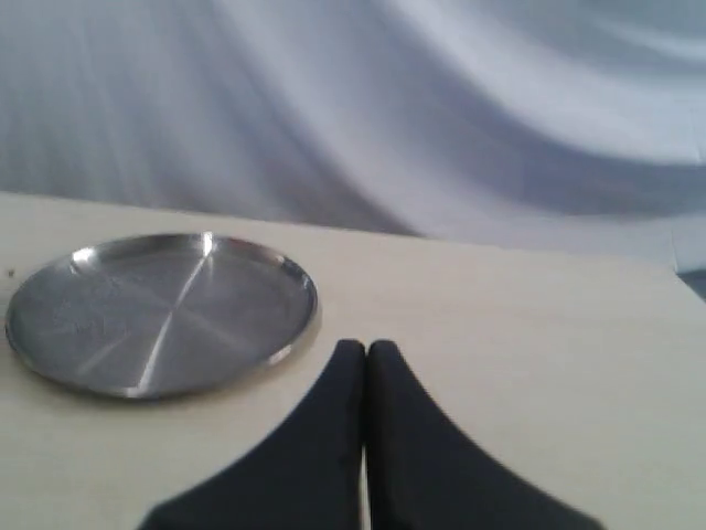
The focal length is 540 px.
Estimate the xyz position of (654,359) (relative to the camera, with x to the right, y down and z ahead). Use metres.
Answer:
(0.285, 0.109, 0.515)

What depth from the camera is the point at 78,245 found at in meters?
0.605

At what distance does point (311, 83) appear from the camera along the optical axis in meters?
1.081

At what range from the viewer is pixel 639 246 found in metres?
1.103

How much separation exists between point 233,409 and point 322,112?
799 mm

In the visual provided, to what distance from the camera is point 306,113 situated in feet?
3.586

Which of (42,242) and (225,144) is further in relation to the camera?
(225,144)

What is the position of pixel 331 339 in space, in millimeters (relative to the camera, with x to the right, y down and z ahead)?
(-19, 88, 495)

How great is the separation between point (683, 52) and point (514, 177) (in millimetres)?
352

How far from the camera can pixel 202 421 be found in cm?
39.1

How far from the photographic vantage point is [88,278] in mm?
533

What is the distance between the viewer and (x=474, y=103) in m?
1.048

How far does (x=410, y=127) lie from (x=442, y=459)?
42.43 inches

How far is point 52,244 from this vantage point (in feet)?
1.973

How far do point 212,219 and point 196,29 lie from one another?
0.498m

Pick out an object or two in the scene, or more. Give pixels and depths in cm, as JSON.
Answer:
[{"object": "tray", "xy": [67, 332], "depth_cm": 45.9}]

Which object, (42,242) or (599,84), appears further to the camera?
(599,84)
